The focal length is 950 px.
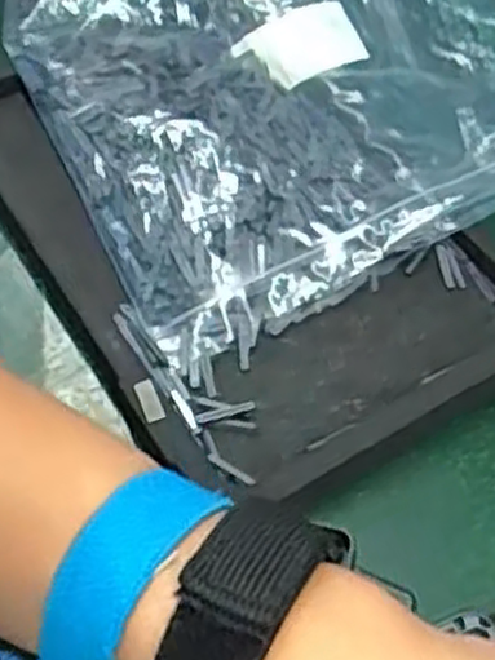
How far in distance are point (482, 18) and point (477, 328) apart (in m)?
0.169

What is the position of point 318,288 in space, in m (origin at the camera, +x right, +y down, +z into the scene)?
(0.027, -0.016, 0.360)

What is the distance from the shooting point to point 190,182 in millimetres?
378

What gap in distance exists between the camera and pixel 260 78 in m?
0.427

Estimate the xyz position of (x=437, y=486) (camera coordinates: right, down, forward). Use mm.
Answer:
(67, 55, 336)

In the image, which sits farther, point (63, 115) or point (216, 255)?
point (63, 115)

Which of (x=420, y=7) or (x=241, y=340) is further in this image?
(x=420, y=7)

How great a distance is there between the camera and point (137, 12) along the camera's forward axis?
1.466ft

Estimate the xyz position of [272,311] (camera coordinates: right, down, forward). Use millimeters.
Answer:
(9, -7, 358)

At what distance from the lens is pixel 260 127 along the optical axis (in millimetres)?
400

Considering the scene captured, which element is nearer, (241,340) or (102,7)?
(241,340)

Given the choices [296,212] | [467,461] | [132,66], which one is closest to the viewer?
[467,461]

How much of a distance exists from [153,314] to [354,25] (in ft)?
0.596

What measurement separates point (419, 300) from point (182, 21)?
0.614 ft

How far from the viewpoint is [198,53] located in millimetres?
436

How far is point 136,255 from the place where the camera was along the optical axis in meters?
0.372

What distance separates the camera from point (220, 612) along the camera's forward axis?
7.24 inches

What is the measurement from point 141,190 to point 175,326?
2.45 inches

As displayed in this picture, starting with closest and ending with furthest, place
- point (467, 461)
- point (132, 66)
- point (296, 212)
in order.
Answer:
1. point (467, 461)
2. point (296, 212)
3. point (132, 66)

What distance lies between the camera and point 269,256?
0.368 metres

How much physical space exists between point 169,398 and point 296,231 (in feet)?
0.278

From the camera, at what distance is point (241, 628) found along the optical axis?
184 mm

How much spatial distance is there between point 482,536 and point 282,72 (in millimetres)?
226
